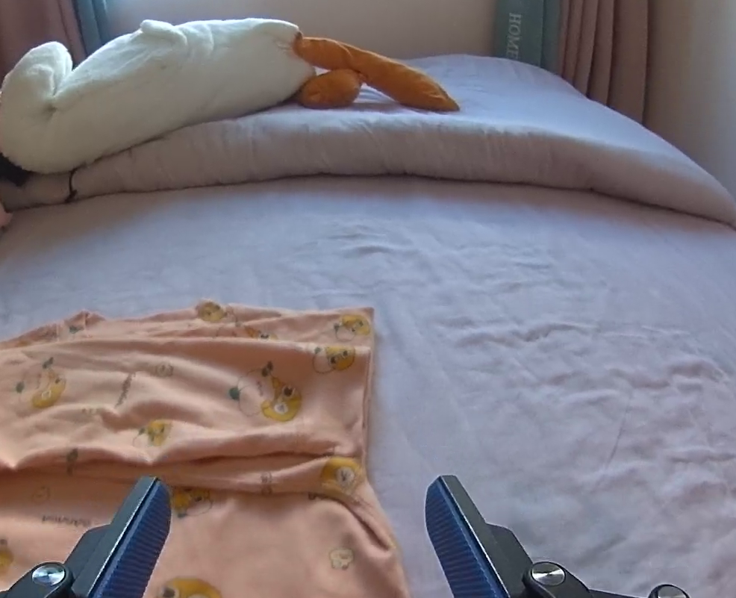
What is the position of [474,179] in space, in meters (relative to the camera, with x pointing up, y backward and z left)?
(0.166, -0.611, -0.148)

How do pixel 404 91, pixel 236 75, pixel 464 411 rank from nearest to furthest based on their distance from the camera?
pixel 464 411 < pixel 236 75 < pixel 404 91

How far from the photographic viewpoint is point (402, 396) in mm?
288

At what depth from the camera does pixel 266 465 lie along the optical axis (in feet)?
0.753

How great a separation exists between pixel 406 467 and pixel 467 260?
0.243 m

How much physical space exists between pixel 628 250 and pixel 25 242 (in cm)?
76.1

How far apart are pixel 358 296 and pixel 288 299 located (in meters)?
0.058

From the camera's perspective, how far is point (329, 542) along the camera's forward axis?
0.648ft

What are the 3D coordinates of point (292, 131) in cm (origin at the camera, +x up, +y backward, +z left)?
(22.7, -58.3, 9.4)

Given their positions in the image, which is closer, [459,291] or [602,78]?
[459,291]

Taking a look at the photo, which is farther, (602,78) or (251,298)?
(602,78)

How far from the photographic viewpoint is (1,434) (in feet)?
0.747

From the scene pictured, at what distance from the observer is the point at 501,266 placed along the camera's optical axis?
1.404ft

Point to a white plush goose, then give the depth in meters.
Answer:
(156,77), 0.563 meters

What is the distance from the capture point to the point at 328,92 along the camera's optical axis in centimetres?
73.7

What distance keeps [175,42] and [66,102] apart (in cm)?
18.4

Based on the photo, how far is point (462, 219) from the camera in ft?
1.674

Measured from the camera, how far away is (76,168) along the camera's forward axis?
595 mm

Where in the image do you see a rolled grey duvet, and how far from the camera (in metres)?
[417, 151], 0.584 metres
